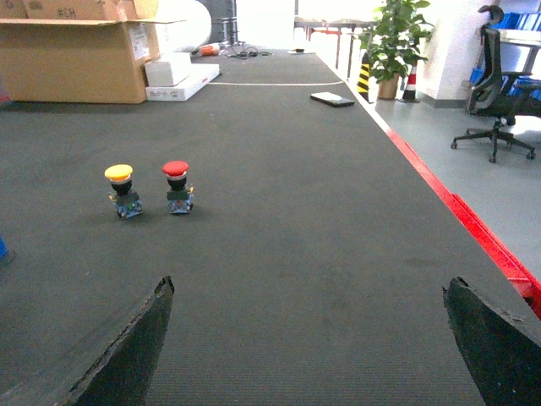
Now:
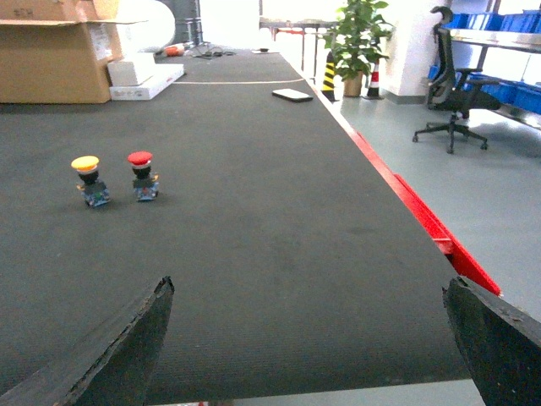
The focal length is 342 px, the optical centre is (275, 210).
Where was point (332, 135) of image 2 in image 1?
[377, 145]
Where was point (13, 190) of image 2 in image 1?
[46, 196]
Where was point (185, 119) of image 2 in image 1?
[221, 123]
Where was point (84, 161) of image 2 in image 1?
[117, 171]
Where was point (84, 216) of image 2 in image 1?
[116, 229]
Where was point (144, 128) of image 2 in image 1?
[179, 131]
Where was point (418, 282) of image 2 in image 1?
hidden
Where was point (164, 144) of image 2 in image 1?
[199, 149]
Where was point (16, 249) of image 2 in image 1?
[44, 265]
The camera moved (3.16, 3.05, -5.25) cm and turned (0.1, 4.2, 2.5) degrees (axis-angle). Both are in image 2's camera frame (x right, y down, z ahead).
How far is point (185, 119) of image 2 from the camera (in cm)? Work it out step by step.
Same point in image 1: (221, 123)
Lens distortion: small
Corrected for the turn = (221, 123) rotated by (-0.1, -4.2, -2.5) degrees = (191, 125)
Parallax in x = 191 - 185 = 6 px, too small to triangulate
Depth ~ 100.9 cm
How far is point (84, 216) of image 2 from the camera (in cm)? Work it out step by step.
Same point in image 1: (116, 229)
Lens distortion: small
Corrected for the turn = (116, 229) rotated by (-0.1, -4.2, -2.5) degrees = (85, 238)
Parallax in y = 238 - 216 = 22 px
Pixels from centre = 238 - 210 = 28 px
Depth = (focal length * move down - pixels from centre * move ahead) / parallax = (342 * 3.05 - 28 * (-5.25)) / 22 = (1043.1 - (-147)) / 22 = 1190.1 / 22 = 54.1 cm
